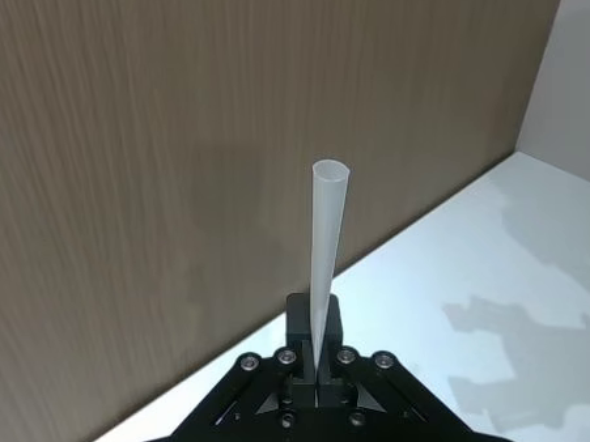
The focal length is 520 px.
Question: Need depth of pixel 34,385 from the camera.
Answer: 12.9 inches

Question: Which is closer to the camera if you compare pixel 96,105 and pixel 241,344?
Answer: pixel 96,105

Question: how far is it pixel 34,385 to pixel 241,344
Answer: 7.1 inches

